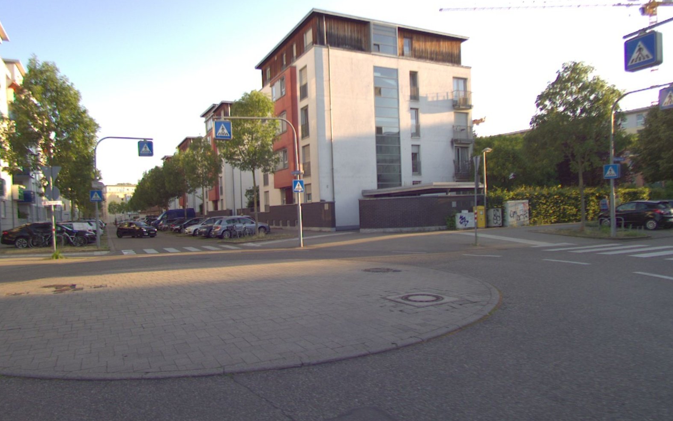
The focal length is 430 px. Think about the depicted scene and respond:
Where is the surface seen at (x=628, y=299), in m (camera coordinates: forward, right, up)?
(6.91, 4.44, -1.32)

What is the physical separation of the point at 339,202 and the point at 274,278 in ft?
68.1

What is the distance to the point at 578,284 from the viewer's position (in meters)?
8.36

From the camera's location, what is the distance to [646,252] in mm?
13828

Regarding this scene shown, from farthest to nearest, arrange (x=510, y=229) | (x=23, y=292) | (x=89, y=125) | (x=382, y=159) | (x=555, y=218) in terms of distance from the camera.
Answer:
1. (x=382, y=159)
2. (x=555, y=218)
3. (x=510, y=229)
4. (x=89, y=125)
5. (x=23, y=292)

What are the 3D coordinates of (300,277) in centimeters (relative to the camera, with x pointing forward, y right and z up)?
(960, -83, -146)

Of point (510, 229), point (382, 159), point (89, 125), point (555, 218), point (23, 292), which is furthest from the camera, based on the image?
point (382, 159)

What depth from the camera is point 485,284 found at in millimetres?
8197

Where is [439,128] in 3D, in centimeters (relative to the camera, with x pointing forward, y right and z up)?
(3482, 807, 633)

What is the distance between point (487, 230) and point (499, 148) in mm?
10246

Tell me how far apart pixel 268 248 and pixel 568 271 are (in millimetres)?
14125

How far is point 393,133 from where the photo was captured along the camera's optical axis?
33.8 meters

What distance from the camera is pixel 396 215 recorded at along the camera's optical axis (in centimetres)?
2443

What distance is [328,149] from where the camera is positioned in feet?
97.7

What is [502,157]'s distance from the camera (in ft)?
105

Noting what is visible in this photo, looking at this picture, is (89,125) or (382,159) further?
(382,159)

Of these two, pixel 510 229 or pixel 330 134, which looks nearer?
pixel 510 229

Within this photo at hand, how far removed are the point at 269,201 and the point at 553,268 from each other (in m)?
29.8

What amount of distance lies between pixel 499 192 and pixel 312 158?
1397 centimetres

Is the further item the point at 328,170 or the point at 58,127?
the point at 328,170

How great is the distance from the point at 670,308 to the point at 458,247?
11.7 metres

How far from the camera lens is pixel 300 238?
2488cm

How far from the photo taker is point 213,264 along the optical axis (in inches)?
520
